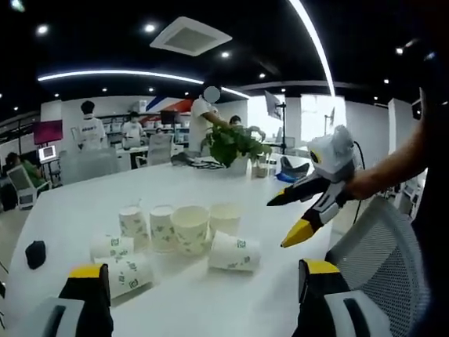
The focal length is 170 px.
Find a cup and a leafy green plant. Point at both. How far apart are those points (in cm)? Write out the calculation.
Cup: at (189, 219), depth ~ 30.4 cm
Leafy green plant: at (231, 142), depth ~ 81.0 cm
Gap in the image plane ~ 33.2 cm
Depth gap = 81.0 - 30.4 = 50.6 cm
Straight-line distance = sqrt(gap in the image plane**2 + depth gap**2) = sqrt(33.2**2 + 50.6**2) = 60.5 cm
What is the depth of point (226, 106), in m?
6.283
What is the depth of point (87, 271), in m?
0.073
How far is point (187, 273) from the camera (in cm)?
27.1
